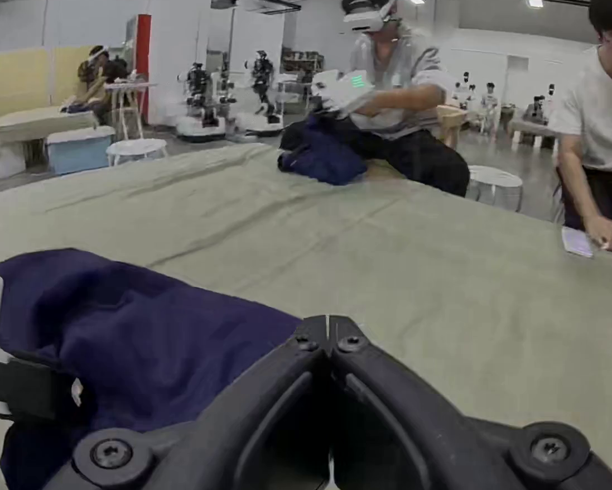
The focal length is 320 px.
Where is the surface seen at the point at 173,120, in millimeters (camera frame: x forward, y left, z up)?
(3808, 1811, 1593)

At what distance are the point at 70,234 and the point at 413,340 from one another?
66.1 cm

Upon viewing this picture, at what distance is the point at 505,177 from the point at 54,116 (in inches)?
142.83

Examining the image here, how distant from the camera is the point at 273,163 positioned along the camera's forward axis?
3.591ft

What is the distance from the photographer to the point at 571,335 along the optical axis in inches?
13.80

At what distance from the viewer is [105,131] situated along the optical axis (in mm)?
2334

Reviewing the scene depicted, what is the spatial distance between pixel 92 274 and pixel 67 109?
3.39 meters

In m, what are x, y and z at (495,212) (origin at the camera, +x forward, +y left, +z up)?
(0.782, -0.528, 0.073)

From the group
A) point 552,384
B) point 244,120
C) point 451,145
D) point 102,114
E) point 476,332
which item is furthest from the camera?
point 244,120

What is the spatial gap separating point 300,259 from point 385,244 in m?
0.17

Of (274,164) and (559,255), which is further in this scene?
(274,164)

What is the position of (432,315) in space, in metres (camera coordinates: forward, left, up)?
(0.421, -0.173, -0.105)

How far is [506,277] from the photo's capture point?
0.50m

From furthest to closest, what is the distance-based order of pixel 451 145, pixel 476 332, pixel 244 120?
pixel 244 120 > pixel 451 145 > pixel 476 332

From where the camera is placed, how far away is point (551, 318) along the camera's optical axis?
38.8 centimetres

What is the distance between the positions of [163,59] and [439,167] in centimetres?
420.2

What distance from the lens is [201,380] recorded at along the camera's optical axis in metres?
0.29

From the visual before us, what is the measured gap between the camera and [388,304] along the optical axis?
1.459 ft

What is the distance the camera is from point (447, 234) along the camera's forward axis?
646mm

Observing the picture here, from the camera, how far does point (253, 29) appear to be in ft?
14.78

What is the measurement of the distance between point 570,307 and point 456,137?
119.7 centimetres

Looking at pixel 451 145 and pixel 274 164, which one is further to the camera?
pixel 451 145
